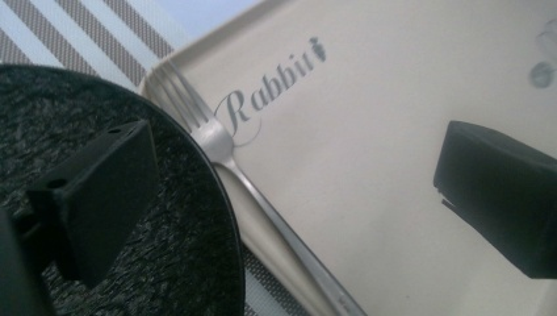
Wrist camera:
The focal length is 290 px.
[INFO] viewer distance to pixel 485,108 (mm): 210
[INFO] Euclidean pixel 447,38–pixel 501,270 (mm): 172
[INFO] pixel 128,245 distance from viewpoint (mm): 131
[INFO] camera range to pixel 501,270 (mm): 173
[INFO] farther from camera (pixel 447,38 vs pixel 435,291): pixel 447,38
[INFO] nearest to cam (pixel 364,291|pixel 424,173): pixel 364,291
